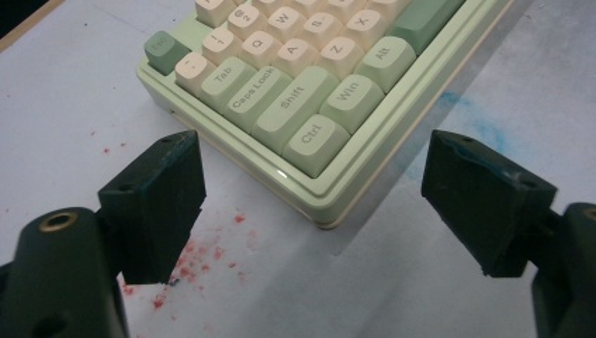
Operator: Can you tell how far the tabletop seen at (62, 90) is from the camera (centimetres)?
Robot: 23.7cm
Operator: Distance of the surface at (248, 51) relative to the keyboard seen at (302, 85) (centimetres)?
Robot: 3.8cm
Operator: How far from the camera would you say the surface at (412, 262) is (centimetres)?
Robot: 11.3cm
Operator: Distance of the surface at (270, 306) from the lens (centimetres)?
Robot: 12.0cm
